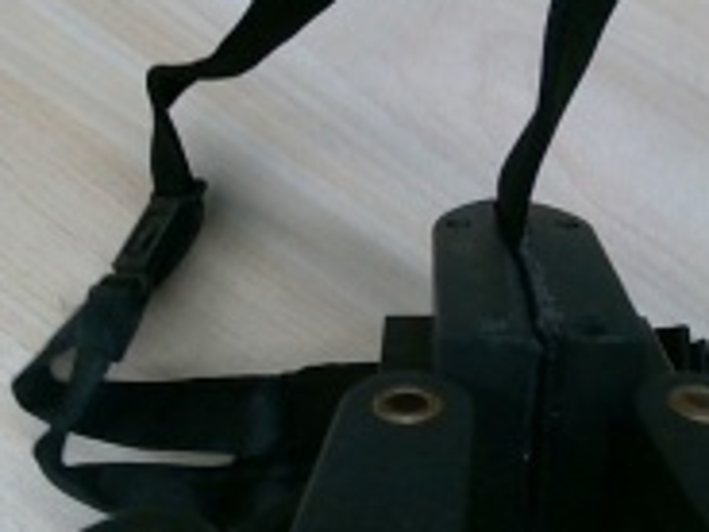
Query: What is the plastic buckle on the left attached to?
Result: Strap
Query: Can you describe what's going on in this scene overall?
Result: A dark piece of gear with straps and metal-ringed holes rests on a pale surface with a wood-like grain. One strap runs through a plastic buckle on the left, and another comes out of a bulky block near the middle. The picture is a little blurry and dimly lit.
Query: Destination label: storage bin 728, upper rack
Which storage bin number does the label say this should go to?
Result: It should go to storage bin 728.
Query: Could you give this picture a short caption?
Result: Dark strapped gear on pale wood
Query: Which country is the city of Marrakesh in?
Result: Morocco
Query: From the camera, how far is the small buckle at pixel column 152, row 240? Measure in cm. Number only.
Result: 17.7
